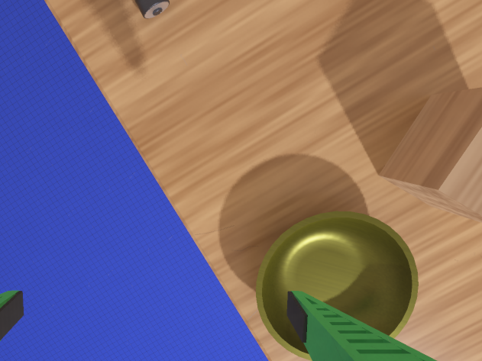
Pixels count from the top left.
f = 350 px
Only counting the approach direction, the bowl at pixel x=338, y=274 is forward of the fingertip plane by 0.066 metres.
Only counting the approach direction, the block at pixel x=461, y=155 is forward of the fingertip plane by 0.023 metres.
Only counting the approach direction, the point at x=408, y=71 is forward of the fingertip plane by 0.067 metres.
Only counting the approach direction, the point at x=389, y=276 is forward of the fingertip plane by 0.059 metres.
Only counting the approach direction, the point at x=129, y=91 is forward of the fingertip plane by 0.071 metres.
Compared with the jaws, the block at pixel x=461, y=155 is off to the right.
